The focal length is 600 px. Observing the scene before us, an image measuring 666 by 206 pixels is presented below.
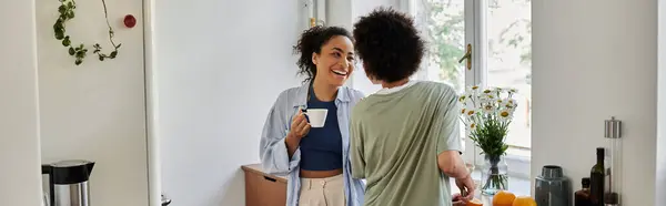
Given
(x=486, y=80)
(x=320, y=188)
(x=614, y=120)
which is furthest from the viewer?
(x=486, y=80)

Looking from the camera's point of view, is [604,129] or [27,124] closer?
[27,124]

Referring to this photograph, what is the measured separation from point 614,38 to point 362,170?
0.80 metres

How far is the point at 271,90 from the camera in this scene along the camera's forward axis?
3.20 meters

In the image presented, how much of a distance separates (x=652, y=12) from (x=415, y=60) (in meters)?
0.63

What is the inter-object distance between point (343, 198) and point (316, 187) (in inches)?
3.8

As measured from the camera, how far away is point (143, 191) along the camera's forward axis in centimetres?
197

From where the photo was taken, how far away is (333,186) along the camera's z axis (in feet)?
6.55

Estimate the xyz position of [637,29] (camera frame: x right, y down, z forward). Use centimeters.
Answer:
(82, -20, 161)

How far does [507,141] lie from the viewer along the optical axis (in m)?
2.63

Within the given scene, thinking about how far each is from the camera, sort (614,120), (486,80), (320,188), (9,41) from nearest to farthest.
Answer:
1. (9,41)
2. (614,120)
3. (320,188)
4. (486,80)

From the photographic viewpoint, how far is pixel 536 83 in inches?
74.9

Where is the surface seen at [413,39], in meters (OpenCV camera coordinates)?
(0.23, -0.18, 1.72)

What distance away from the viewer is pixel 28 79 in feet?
4.77

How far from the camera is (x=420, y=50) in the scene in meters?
1.73

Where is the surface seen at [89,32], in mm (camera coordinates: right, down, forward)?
(-750, -217, 1842)

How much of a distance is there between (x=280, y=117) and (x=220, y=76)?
3.18 feet

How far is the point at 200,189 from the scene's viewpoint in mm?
2953

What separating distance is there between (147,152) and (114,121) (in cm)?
15

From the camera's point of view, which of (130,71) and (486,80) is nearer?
(130,71)

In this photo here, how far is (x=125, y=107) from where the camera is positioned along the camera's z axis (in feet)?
6.30

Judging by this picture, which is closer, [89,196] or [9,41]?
[9,41]

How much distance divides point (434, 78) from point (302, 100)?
4.00 ft
